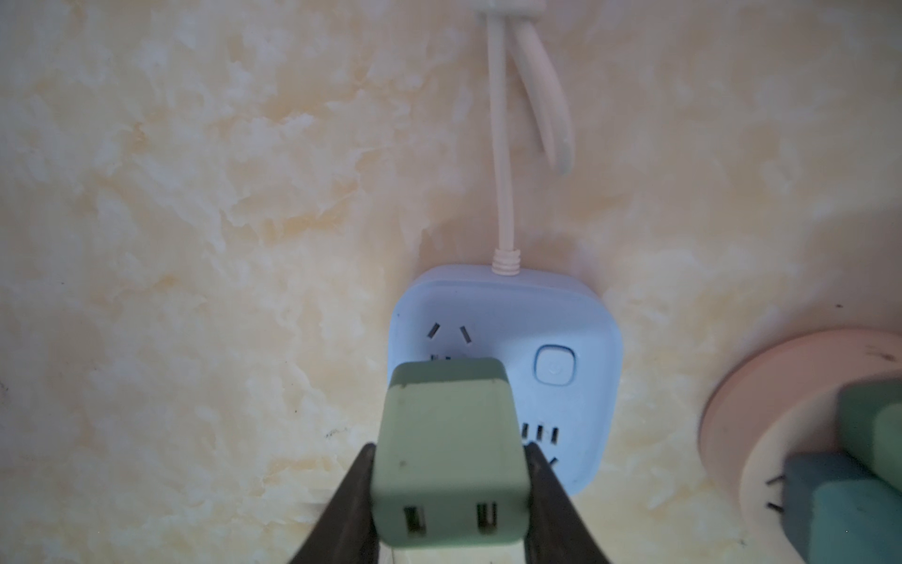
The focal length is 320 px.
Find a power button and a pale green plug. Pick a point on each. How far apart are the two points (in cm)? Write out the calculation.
Power button: at (555, 363), depth: about 12.7 cm
Pale green plug: at (449, 486), depth: about 7.4 cm
Difference in the image plane: about 4.6 cm
Depth difference = 12.7 - 7.4 = 5.3 cm
Straight-line distance = sqrt(difference in the image plane^2 + depth difference^2) = sqrt(4.6^2 + 5.3^2) = 7.0 cm
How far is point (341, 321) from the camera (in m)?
0.175
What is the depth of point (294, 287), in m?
0.174
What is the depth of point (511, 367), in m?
0.131
